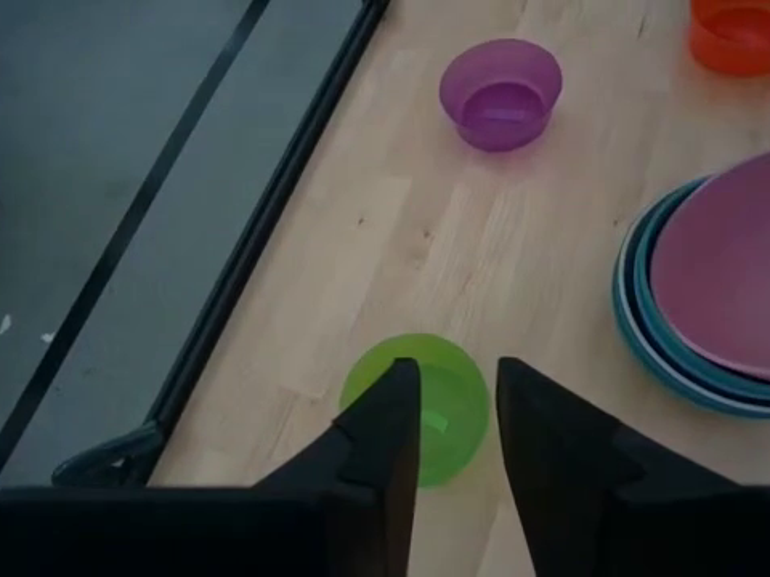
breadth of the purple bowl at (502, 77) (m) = 0.117
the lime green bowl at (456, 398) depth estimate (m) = 0.441
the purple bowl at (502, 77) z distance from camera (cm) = 53.9
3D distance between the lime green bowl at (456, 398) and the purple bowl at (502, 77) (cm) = 33.4
